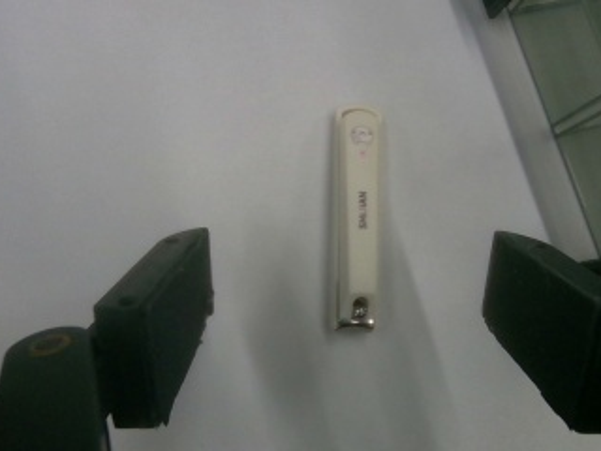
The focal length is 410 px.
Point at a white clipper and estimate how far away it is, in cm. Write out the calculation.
Pixel: (359, 124)
Endpoints: (358, 108), (358, 327)
Size in pixels = 327 - 108 = 219 px
Actual size ≈ 6.9 cm
Depth = focal length · actual size / size in pixels = 410 · 6.9 / 219 = 12.9 cm
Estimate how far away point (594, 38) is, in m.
0.115
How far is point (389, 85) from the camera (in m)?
0.141
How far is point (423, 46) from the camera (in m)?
0.145
